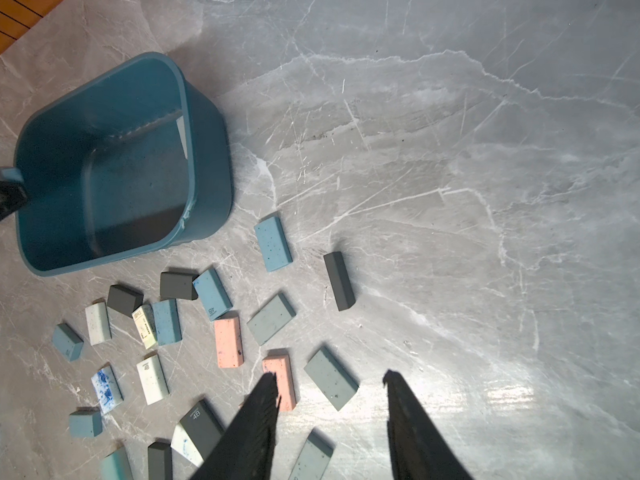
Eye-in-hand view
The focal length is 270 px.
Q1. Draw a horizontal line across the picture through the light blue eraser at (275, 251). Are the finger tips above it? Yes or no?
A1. No.

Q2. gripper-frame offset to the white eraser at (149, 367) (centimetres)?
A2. 20.4 cm to the left / 16.8 cm down / 14.1 cm forward.

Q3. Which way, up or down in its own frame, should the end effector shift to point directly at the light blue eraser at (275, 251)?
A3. Down.

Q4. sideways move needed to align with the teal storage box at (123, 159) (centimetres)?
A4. 25.9 cm to the left.

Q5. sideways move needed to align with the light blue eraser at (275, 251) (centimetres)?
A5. 5.6 cm to the left.

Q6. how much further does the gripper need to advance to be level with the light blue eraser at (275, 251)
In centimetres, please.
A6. 15.8 cm.

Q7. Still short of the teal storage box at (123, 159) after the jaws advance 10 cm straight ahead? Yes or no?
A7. Yes.

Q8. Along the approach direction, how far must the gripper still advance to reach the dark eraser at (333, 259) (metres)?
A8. 0.128 m.

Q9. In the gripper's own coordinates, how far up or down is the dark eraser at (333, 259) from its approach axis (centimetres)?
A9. 2.8 cm down.

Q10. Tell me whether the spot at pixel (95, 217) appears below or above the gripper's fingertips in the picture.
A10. Above.

